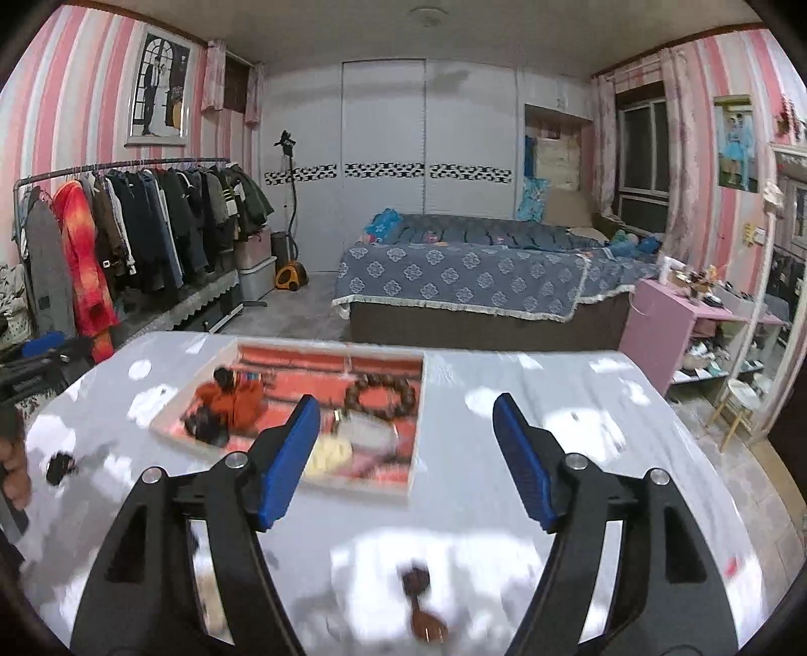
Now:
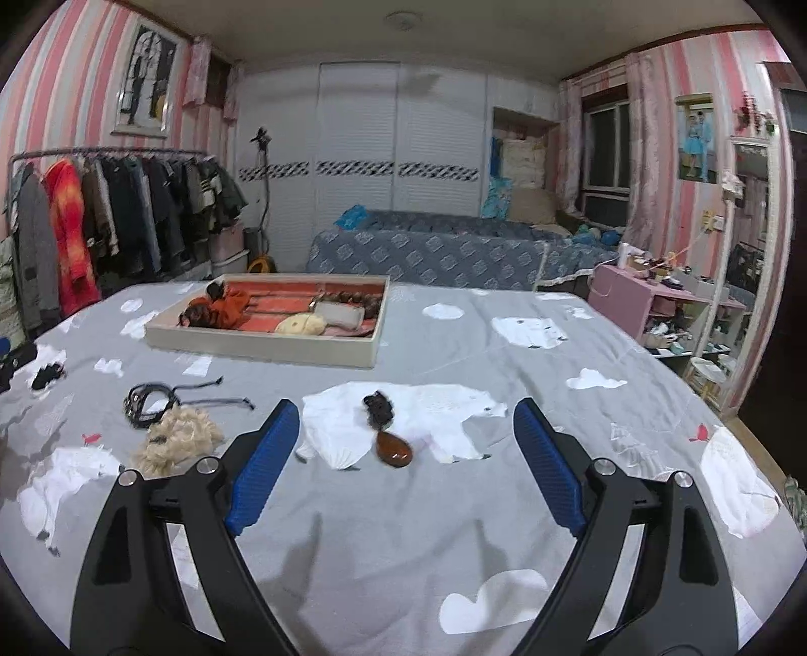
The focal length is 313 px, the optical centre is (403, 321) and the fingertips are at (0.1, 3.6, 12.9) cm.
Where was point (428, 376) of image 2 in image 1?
[472, 514]
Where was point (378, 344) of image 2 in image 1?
[415, 470]
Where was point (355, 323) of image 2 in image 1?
[388, 446]
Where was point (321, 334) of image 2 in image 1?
[347, 471]
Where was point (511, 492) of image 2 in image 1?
out of view
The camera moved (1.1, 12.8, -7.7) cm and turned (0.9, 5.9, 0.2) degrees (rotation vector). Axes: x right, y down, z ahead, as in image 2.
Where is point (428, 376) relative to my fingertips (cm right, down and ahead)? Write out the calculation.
In image 1: (472, 514)
Lens distortion: too large to triangulate
Depth by eye ≈ 31.4 cm
Right of the camera ≈ 2.6 cm
Down from the camera ≈ 5.7 cm
From the fingertips = (right, down, depth) - fingertips = (2.6, 5.7, 31.4) - (0.1, 3.6, 12.9) = (2.5, 2.1, 18.5) cm
Between the fingers? no
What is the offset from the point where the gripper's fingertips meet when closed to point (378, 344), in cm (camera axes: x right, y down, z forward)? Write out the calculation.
In image 1: (415, 470)
Lens distortion: too large to triangulate
Depth by eye ≈ 36.1 cm
Right of the camera = (x - centre x) * depth / focal length = (378 - 403) * 36.1 / 313 = -2.9 cm
Down from the camera = (y - centre y) * depth / focal length = (344 - 321) * 36.1 / 313 = 2.7 cm
From the fingertips = (right, down, depth) - fingertips = (-2.9, 2.7, 36.1) - (0.1, 3.6, 12.9) = (-3.0, -0.9, 23.2) cm
Between the fingers? no
